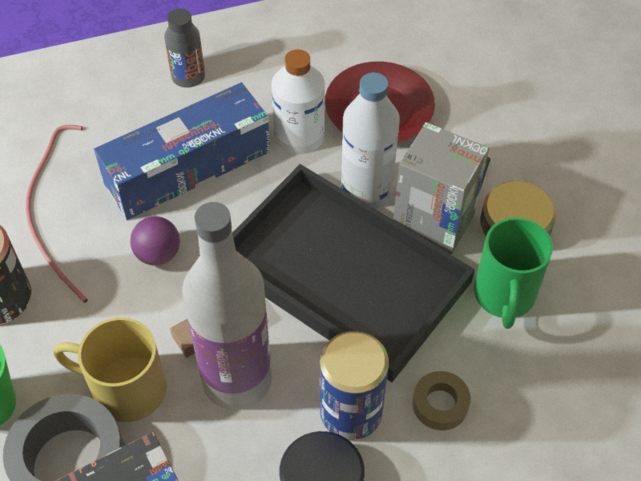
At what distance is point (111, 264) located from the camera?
3.827 ft

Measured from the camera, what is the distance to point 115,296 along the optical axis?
1.14 metres

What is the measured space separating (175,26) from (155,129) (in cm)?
14.4

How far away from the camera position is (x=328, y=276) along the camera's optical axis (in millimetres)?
1153

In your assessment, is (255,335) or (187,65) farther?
(187,65)

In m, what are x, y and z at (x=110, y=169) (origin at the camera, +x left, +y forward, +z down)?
(0.241, 1.154, -0.082)

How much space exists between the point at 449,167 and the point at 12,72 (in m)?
0.62

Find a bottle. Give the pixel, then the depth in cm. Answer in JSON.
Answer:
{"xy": [370, 143], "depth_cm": 110.6}

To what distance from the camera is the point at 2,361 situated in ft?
3.26

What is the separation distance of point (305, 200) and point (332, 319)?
0.17 metres

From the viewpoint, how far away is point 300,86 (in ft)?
3.85

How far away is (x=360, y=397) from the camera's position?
3.134 ft

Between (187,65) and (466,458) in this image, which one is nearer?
(466,458)

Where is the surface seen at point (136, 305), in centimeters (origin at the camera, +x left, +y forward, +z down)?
(20.8, 113.6, 7.3)

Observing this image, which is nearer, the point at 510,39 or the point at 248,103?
the point at 248,103

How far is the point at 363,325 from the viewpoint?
1118 millimetres

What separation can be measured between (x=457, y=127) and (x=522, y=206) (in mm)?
166

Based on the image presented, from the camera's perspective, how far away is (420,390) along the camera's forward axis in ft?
3.47
